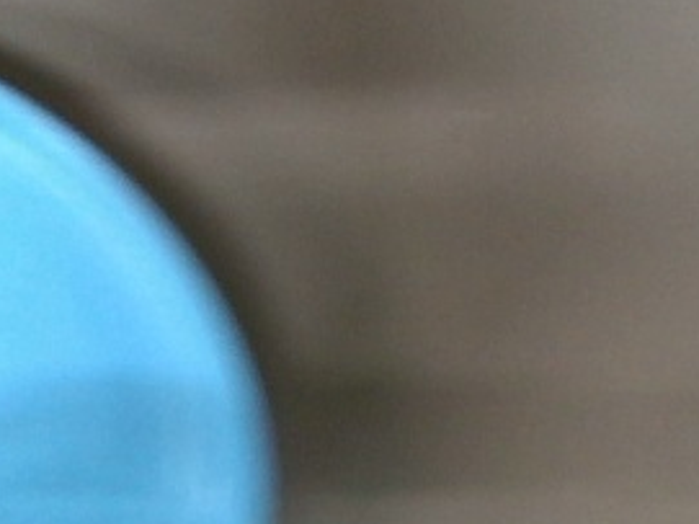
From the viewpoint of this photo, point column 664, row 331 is 21.9 centimetres away.
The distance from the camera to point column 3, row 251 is 20.2 centimetres.
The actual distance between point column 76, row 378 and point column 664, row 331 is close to 12.8 centimetres.
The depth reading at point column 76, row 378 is 21.4 centimetres.
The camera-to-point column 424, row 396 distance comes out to 22.4 centimetres.
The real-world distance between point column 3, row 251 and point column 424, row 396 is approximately 9.6 centimetres.
